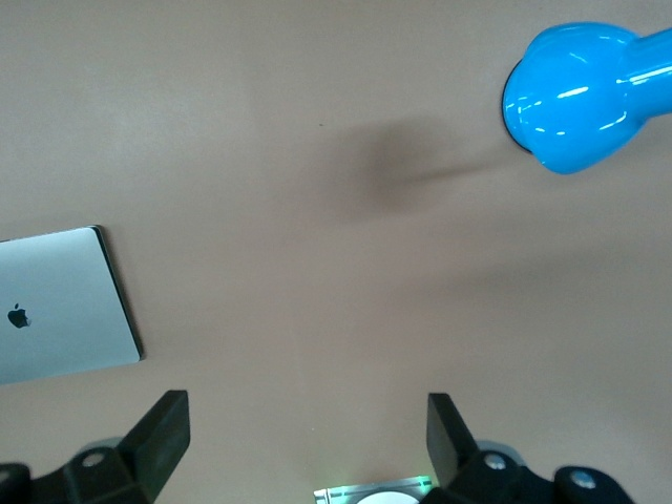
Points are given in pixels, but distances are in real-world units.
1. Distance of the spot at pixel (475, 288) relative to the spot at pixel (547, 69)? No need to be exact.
35 centimetres
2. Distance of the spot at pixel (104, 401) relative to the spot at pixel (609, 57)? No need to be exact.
75 centimetres
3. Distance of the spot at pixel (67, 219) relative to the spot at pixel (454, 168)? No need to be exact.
54 centimetres
